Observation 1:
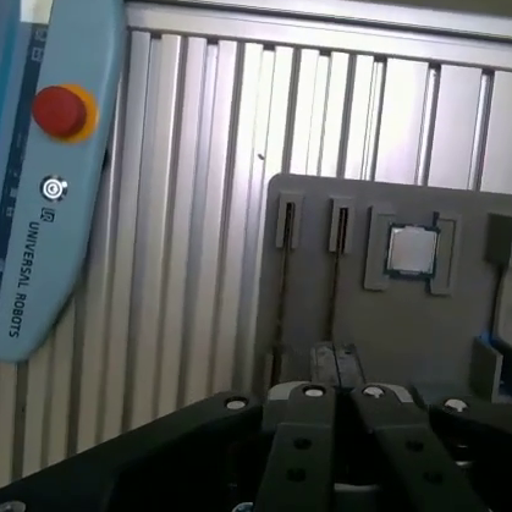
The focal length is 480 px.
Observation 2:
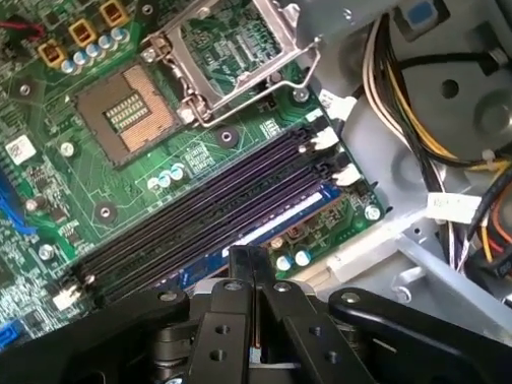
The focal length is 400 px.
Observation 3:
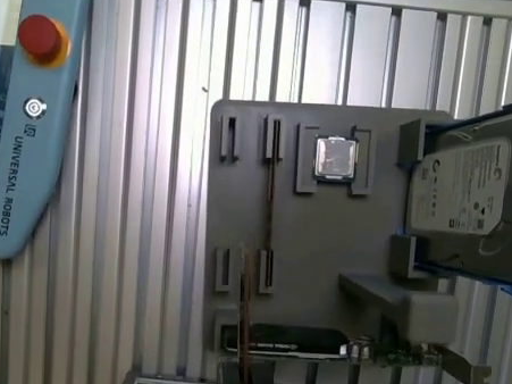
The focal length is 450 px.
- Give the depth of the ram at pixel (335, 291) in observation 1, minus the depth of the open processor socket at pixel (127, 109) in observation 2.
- 13.9 centimetres
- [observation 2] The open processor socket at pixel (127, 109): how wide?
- approximately 4.0 centimetres
